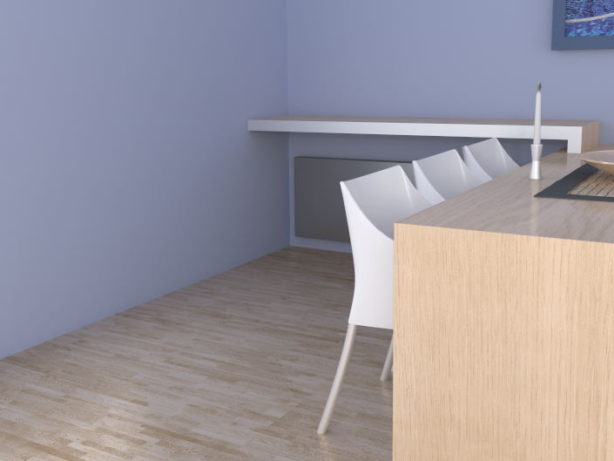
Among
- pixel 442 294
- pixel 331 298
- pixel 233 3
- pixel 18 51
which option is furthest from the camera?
pixel 233 3

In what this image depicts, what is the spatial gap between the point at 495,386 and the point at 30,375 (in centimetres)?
177

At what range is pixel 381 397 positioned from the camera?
2707 mm

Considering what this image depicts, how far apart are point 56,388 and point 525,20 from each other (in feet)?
9.57

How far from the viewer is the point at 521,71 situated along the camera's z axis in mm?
4098

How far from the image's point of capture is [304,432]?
8.04ft

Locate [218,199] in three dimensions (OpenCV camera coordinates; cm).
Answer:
(-49, -17, 426)

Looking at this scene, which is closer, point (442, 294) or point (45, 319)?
point (442, 294)

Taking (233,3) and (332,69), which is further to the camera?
(332,69)

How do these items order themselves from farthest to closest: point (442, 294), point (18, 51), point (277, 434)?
point (18, 51)
point (277, 434)
point (442, 294)

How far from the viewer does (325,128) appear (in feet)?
13.8

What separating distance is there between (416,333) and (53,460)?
44.4 inches

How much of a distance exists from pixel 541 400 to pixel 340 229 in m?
2.83

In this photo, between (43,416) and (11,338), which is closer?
(43,416)

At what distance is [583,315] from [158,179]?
2.43 m

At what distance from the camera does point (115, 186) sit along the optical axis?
3.53m

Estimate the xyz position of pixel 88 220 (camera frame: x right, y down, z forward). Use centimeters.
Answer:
(-98, -4, 341)

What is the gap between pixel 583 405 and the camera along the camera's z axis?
1.89m

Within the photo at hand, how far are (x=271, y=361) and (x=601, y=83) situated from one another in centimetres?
222

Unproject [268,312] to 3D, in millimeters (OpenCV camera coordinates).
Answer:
(-181, 383, 3639)

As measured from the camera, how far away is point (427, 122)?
399cm

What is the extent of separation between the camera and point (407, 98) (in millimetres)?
4431

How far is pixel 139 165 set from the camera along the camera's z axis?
3.67 metres
